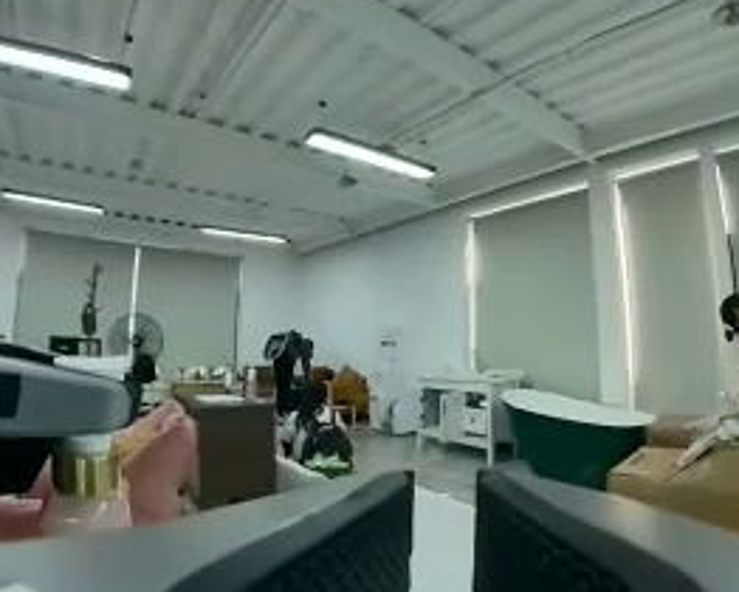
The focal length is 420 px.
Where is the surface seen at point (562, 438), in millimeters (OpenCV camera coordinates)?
(1373, 1063, 2830)

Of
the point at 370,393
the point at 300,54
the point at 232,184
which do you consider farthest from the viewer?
the point at 370,393

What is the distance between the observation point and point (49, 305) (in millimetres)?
4925

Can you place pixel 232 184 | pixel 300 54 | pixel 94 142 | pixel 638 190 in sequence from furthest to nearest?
pixel 232 184, pixel 94 142, pixel 638 190, pixel 300 54

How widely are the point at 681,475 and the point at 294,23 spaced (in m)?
3.085

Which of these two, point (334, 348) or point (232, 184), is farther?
point (334, 348)

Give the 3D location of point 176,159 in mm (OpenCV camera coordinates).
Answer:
(-1936, -1314, 3979)

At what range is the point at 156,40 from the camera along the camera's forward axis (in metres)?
2.268

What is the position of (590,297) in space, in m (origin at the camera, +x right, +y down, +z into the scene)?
(1.937, 0.035, 3.425)

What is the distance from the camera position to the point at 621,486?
1.786 m

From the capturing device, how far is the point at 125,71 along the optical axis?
2154 millimetres

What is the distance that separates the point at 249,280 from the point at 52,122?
11.176 feet

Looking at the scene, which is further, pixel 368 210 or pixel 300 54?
pixel 368 210

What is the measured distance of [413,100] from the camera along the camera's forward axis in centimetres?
293.2

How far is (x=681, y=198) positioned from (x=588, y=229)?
87.0 cm

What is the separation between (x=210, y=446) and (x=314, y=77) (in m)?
2.429

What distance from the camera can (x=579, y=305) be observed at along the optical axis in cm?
351.6

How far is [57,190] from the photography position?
4.240m

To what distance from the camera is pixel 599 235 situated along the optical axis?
10.800ft

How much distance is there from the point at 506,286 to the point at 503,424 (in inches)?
54.72

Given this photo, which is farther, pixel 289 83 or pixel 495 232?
pixel 495 232

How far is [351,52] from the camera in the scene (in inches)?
94.61

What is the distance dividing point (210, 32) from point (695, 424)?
12.268 feet
